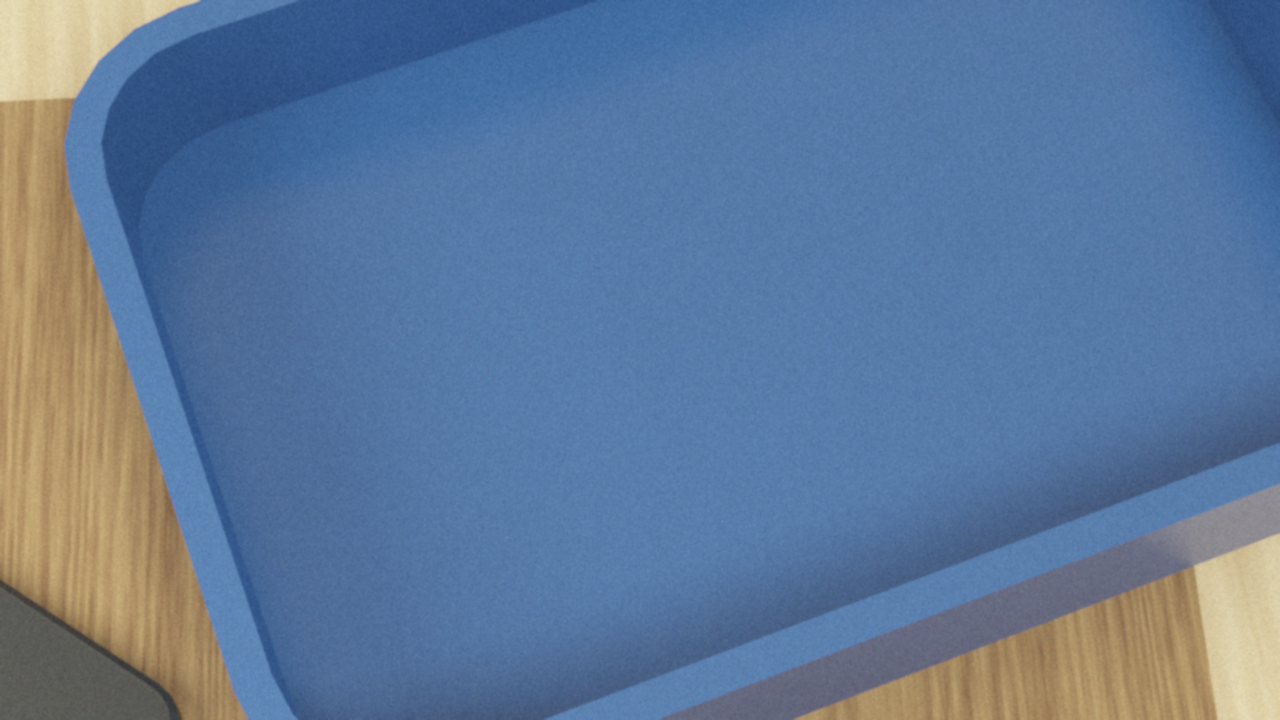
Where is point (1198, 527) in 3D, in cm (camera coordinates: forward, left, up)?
(46.0, -10.9, -3.3)

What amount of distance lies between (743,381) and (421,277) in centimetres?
7.4

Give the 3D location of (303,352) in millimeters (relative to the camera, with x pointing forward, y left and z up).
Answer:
(506, 72, 2)

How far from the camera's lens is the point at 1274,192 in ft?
1.71

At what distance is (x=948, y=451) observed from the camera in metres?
0.50

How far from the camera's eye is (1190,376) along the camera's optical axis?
503 millimetres

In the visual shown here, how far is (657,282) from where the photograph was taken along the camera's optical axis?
512mm

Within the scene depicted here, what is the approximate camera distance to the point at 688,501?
492 millimetres

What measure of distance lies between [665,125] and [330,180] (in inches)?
2.98

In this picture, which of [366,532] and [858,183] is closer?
[366,532]

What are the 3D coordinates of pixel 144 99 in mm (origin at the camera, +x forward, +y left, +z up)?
(499, 105, 55)

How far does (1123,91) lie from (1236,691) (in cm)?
13.8

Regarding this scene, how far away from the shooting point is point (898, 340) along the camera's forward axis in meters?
0.51

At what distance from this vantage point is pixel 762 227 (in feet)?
1.70

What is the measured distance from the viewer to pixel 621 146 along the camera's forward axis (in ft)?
1.72

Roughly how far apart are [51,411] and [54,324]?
20mm

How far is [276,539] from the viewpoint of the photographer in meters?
0.49

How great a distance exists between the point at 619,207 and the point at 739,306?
35 mm

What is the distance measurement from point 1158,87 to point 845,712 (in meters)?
0.16
